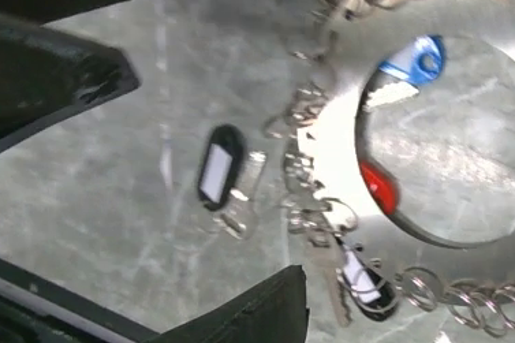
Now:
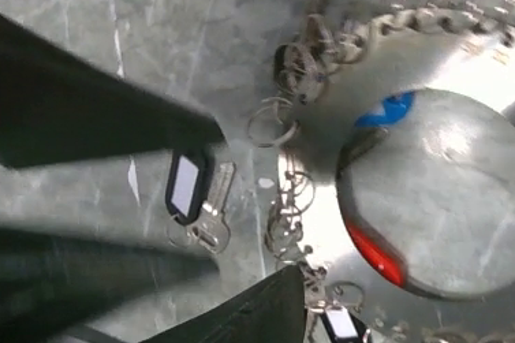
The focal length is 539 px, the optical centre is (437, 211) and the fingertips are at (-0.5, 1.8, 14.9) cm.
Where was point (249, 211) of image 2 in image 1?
[277, 198]
